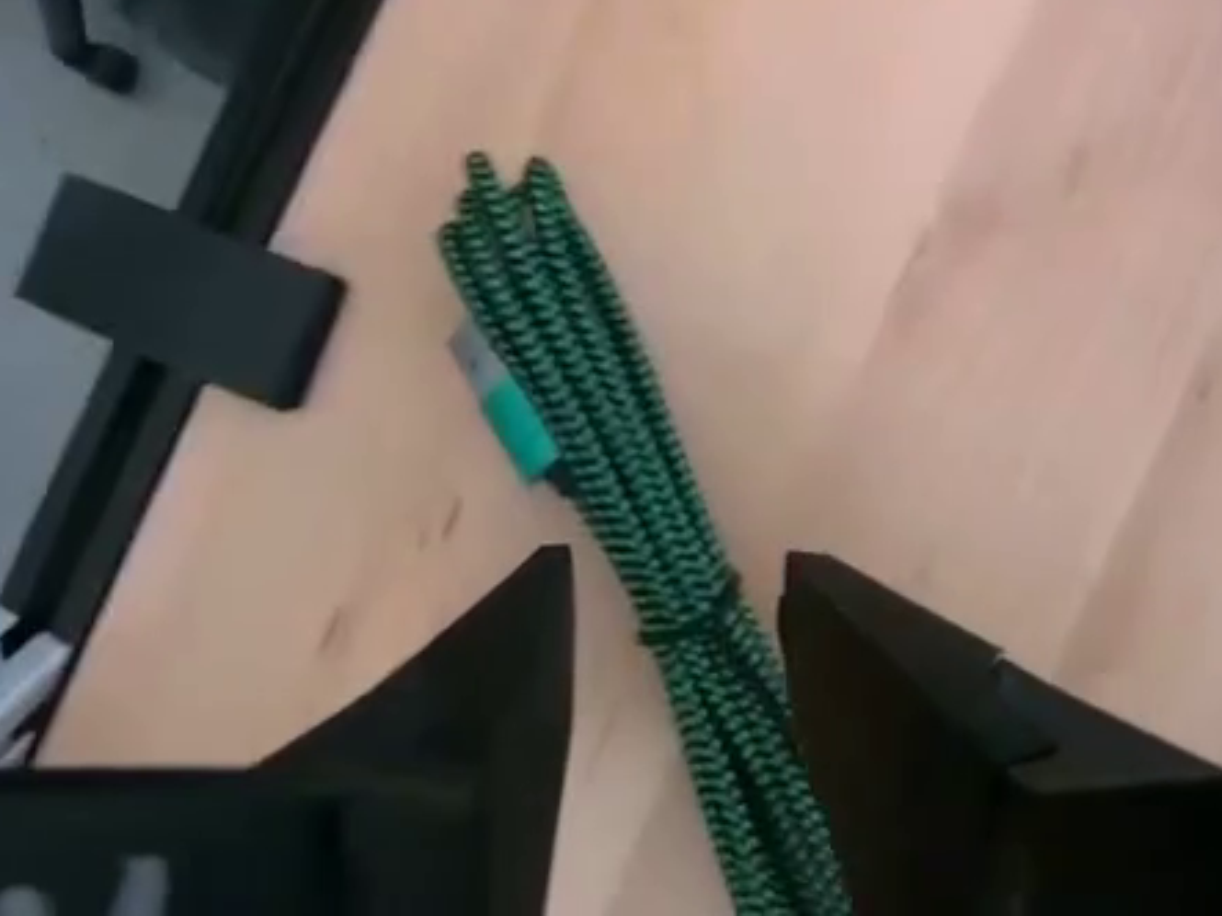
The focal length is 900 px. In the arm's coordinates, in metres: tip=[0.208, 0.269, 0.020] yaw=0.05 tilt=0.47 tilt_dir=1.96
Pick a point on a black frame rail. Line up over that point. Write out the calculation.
Black frame rail: at (299, 81)
Going straight down, the gripper lands at: (703, 564)
Gap right in the image ≈ -0.070 m
Gap up in the image ≈ 0.082 m
Image right, in the arm's axes = (cos(yaw), sin(yaw)) = (cos(0.05), sin(0.05)) = (0.999, 0.050)
Image up, in the arm's axes = (-sin(yaw), cos(yaw)) = (-0.050, 0.999)
Move = gap right × image right + gap up × image up = -0.070 × (0.999, 0.050) + 0.082 × (-0.050, 0.999) = (-0.074, 0.078) m
Goal = tip + move = (0.208, 0.269) + (-0.074, 0.078) = (0.134, 0.347) m
Distance to move = √((-0.074)² + 0.078²) = 0.108 m
Lined up before moving (within 0.02 m)? 0.108 ≥ 0.02, so no
